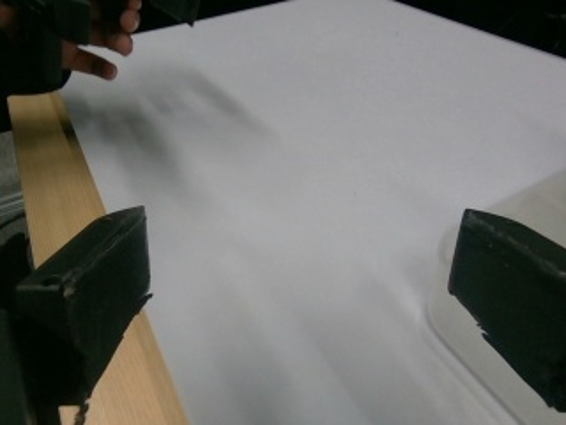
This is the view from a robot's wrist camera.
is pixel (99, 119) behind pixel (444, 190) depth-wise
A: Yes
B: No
A
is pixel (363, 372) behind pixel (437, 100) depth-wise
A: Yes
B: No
B
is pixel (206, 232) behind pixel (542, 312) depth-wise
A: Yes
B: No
A
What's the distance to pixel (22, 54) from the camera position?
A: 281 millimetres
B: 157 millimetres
A
